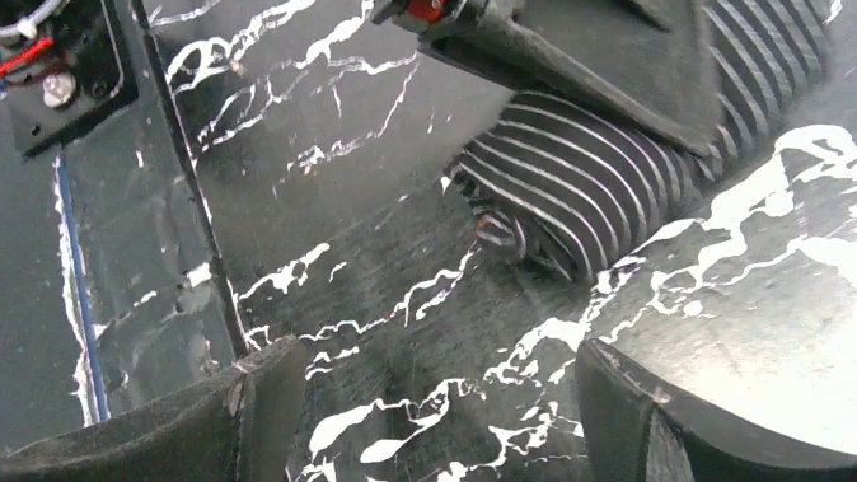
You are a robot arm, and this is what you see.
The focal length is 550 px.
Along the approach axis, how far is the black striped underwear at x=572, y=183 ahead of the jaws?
Looks like 3.2cm.
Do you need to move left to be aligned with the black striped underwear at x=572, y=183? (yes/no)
No.
